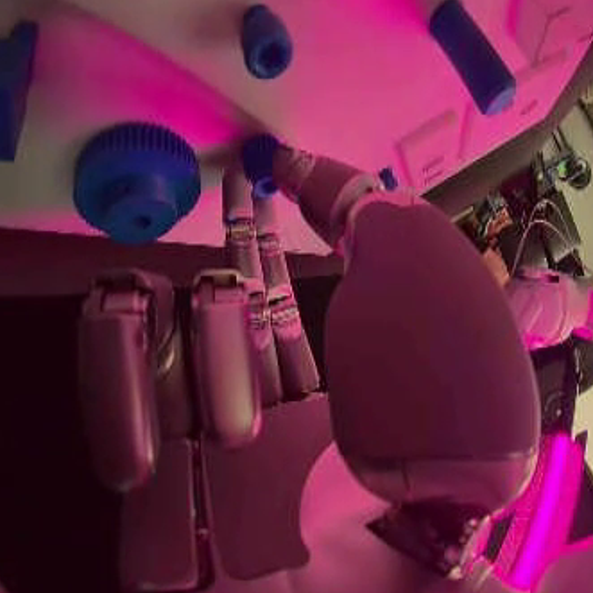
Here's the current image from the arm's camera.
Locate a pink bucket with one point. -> Pink bucket not visible.
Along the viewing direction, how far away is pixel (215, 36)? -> 2.0 inches.
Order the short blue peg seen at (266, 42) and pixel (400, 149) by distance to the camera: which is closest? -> The short blue peg seen at (266, 42).
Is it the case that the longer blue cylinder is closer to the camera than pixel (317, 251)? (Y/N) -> Y.
